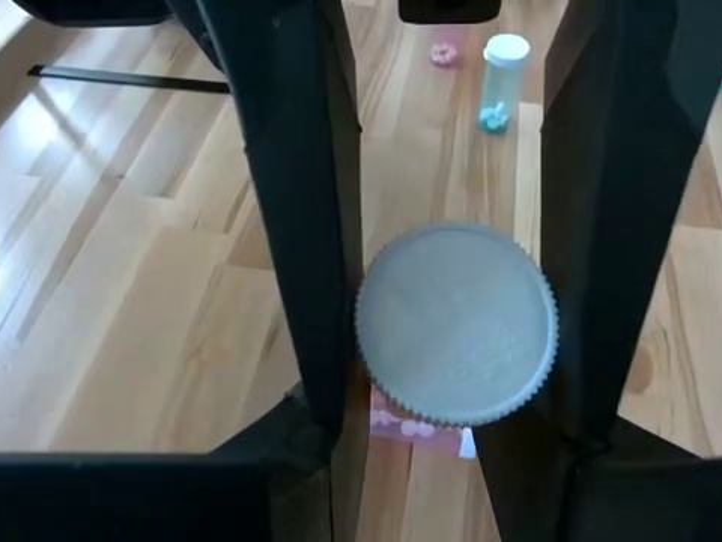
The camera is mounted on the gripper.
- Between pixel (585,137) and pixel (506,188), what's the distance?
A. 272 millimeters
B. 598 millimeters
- A
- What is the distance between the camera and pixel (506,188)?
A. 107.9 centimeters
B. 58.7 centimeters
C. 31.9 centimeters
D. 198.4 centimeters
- C
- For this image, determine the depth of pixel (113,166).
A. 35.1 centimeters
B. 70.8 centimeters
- A
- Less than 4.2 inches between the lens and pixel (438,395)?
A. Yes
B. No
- A
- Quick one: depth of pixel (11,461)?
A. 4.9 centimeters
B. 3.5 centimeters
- B
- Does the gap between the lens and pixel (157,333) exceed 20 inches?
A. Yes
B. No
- B
